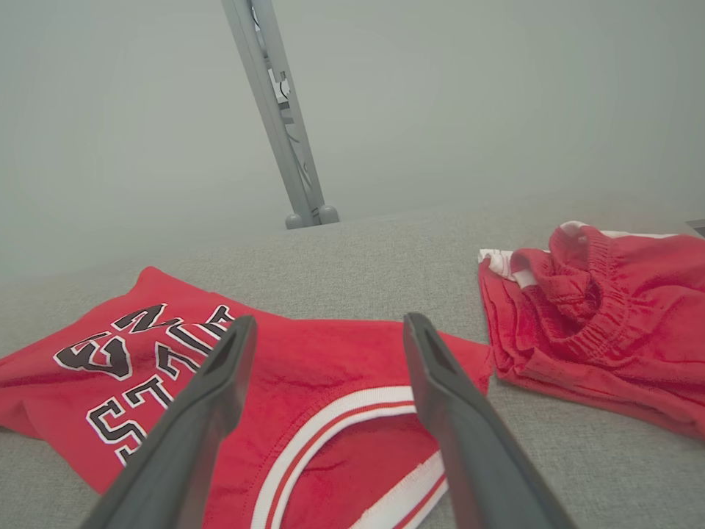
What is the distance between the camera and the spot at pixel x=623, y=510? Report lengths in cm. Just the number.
17.3
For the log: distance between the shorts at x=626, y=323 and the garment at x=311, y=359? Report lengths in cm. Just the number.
18.4
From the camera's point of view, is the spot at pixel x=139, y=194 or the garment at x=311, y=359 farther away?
spot at pixel x=139, y=194
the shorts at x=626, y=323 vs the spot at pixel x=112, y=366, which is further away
spot at pixel x=112, y=366
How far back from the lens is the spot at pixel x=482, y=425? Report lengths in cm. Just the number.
7.4
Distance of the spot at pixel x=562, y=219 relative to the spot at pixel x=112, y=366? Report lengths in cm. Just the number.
42.4
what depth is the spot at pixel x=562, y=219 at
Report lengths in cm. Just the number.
37.5
